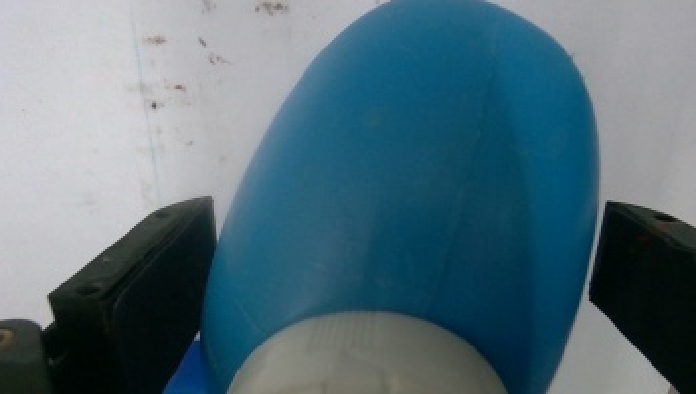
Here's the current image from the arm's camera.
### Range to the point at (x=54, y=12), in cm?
The depth is 20.6 centimeters.

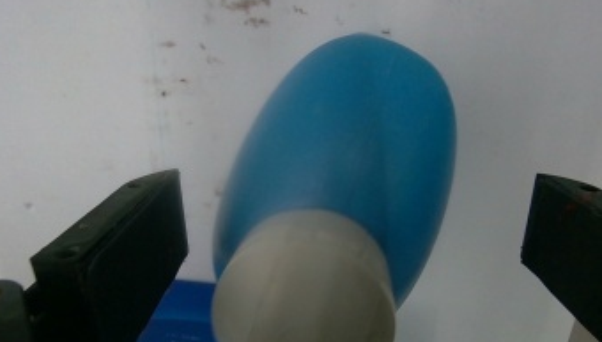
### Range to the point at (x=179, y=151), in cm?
The depth is 26.6 centimeters.

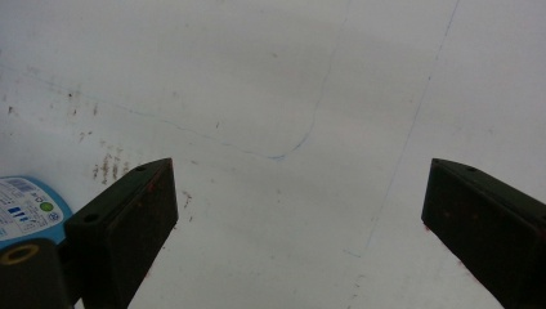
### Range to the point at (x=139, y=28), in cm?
The depth is 21.0 centimeters.

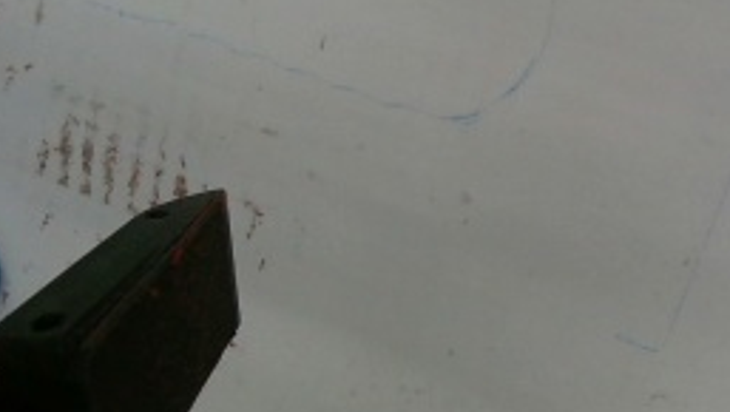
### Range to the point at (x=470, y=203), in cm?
The depth is 18.4 centimeters.

